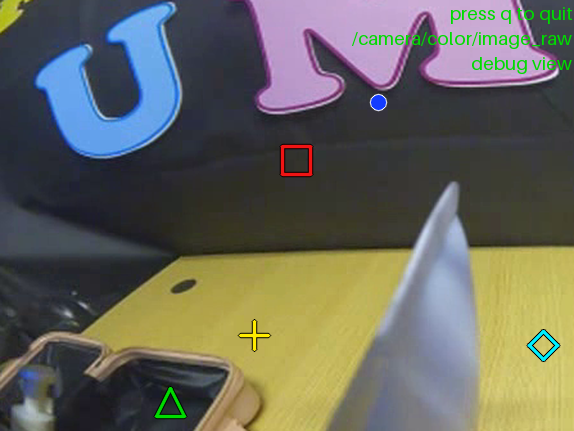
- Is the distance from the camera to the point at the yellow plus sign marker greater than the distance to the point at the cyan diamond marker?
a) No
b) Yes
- b)
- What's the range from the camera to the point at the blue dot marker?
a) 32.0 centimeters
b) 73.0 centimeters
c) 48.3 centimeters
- c)
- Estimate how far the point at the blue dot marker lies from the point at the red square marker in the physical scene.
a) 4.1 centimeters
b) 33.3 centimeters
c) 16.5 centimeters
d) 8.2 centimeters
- c)
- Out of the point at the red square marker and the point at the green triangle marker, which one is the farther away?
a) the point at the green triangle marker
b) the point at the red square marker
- b)
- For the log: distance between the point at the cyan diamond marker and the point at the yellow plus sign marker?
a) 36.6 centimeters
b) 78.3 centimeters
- a)
